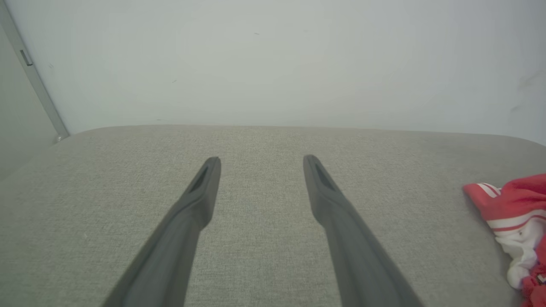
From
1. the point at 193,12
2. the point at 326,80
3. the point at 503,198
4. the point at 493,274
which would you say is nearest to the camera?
the point at 493,274

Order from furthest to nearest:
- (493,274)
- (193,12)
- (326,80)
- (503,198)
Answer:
(326,80)
(193,12)
(503,198)
(493,274)

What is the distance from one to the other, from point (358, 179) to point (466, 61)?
555 mm

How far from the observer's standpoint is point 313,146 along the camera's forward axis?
360mm

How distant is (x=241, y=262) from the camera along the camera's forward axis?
18.8cm

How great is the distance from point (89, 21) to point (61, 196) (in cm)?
42.1

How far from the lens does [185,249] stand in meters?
0.065

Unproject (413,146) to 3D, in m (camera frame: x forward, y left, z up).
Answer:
(0.383, -0.262, 0.002)

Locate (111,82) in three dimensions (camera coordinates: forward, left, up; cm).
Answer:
(52.0, 40.4, 16.4)

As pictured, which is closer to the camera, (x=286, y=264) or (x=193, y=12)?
(x=286, y=264)

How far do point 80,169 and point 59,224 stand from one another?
0.102 metres

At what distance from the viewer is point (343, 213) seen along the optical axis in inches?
2.75

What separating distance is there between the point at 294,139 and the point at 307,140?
2.2 cm

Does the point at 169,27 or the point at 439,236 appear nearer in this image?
the point at 439,236

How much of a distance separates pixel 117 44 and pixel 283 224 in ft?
1.802

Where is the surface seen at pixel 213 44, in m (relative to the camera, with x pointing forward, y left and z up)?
(0.487, 0.136, 0.241)

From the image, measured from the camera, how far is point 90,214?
0.223m

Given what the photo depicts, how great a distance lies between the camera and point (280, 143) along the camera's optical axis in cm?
36.3

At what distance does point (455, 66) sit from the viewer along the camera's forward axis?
0.548 m

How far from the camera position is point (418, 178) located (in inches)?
11.78

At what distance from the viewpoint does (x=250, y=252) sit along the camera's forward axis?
0.645 ft

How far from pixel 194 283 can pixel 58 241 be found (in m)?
0.149
